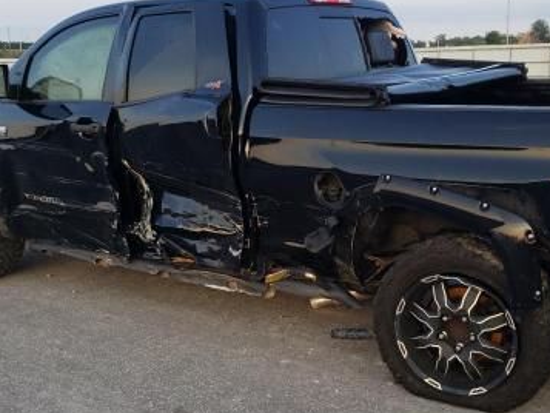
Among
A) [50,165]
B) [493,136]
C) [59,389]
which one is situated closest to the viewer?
[493,136]

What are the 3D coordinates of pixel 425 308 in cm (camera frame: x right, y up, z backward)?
(72, -49, -381)

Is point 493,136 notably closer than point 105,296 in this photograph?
Yes

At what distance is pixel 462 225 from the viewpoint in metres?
3.57

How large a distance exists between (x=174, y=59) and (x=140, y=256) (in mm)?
1221

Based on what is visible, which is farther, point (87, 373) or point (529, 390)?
point (87, 373)

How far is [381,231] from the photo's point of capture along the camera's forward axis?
3995mm

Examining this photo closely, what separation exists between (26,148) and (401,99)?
2.61m

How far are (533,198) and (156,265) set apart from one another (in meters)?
2.44

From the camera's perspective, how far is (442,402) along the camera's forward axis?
3.83 m

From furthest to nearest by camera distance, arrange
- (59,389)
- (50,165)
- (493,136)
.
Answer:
(50,165) → (59,389) → (493,136)

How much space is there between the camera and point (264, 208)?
433cm

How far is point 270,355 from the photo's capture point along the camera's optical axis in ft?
14.9

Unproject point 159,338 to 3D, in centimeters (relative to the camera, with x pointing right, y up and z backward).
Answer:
(-68, -78, -487)

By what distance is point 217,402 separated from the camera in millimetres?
3973

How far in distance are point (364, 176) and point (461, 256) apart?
606 mm

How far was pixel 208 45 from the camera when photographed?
14.9 feet

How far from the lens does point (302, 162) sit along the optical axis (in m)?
4.06

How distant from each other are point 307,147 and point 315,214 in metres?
0.35

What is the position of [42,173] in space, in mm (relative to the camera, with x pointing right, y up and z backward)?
(-1488, 210, -5383)

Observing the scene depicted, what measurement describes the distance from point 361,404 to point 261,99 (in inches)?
65.1

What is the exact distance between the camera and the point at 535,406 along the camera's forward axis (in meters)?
3.78

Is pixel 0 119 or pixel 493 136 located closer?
pixel 493 136
